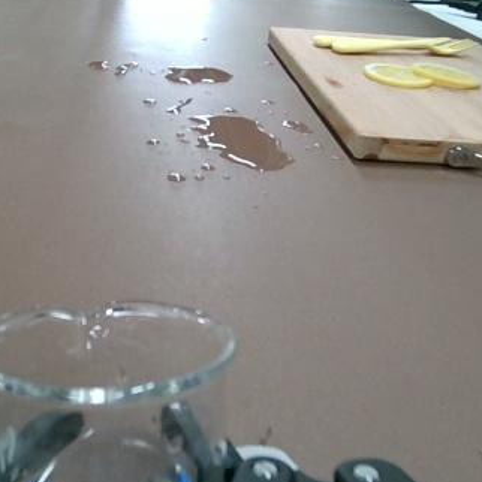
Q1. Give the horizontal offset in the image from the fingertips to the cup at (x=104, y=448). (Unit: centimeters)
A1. left 0.3 centimetres

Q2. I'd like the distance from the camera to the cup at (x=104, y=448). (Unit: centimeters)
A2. 12.5 centimetres

